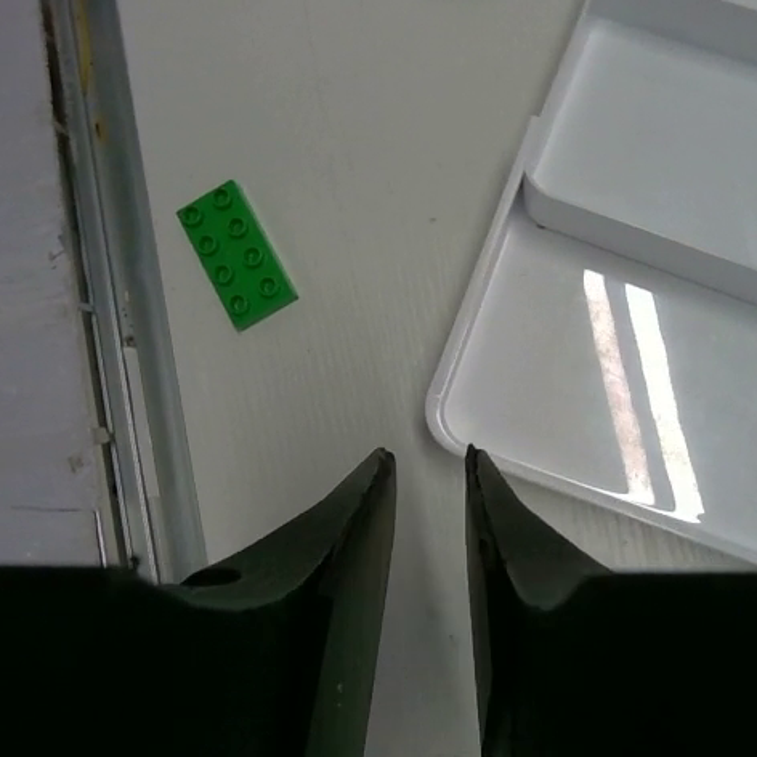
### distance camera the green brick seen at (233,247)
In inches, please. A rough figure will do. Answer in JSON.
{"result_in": 11}

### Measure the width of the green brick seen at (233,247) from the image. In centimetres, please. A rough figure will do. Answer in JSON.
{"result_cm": 3}

